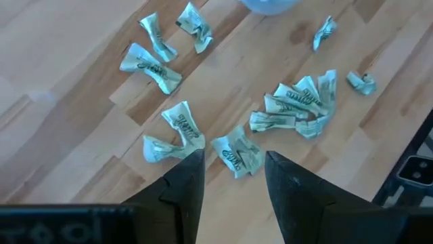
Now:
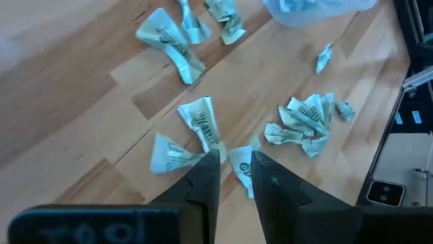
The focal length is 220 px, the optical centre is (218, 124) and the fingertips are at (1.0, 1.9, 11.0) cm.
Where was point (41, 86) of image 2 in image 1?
[69, 116]
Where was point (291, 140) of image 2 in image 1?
[278, 125]
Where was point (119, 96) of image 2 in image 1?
[117, 113]
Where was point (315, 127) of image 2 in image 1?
[309, 109]
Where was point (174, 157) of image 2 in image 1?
[158, 151]
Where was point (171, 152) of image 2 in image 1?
[156, 147]
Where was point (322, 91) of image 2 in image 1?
[325, 67]
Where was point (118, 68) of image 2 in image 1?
[114, 93]
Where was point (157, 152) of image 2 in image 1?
[146, 148]
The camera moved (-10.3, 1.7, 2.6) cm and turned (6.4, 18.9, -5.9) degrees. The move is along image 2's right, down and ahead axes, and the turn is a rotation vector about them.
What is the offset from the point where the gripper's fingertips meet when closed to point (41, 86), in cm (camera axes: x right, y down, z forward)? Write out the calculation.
In image 1: (69, 116)
Lens distortion: small
With the camera's turn undone = (69, 116) rotated by (-6.4, -18.9, 5.9) degrees = (-72, 117)
Disparity in x = -72 − 41 = -113 px
Pixels from centre = -72 − 218 = -290 px
Depth = (focal length × move right − pixels from centre × move ahead) / disparity = (220 × (-10.3) − (-290) × 2.6) / (-113) = (-2266 − (-754)) / (-113) = -1512 / (-113) = 13.4 cm
Right of the camera ≈ -10.9 cm
Down from the camera ≈ -2.4 cm
Offset = (right, down, depth) − fingertips = (-10.9, -2.4, 13.4) − (1.0, 1.9, 11.0) = (-11.9, -4.3, 2.4) cm
Between the fingers? no
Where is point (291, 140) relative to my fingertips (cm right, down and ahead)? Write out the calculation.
In image 1: (278, 125)
Lens distortion: small
With the camera's turn undone = (278, 125) rotated by (-6.4, -18.9, 5.9) degrees = (203, 152)
Disparity in x = 203 − 291 = -88 px
Pixels from centre = 203 − 218 = -15 px
Depth = (focal length × move right − pixels from centre × move ahead) / disparity = (220 × (-10.3) − (-15) × 2.6) / (-88) = (-2266 − (-39)) / (-88) = -2227 / (-88) = 25.3 cm
Right of the camera = (x − centre x) × depth / focal length = (291 − 218) × 25.3 / 220 = 8.4 cm
Down from the camera = (y − centre y) × depth / focal length = (140 − 124) × 25.3 / 220 = 1.8 cm
Offset = (right, down, depth) − fingertips = (8.4, 1.8, 25.3) − (1.0, 1.9, 11.0) = (7.4, -0.1, 14.3) cm
Between the fingers? no
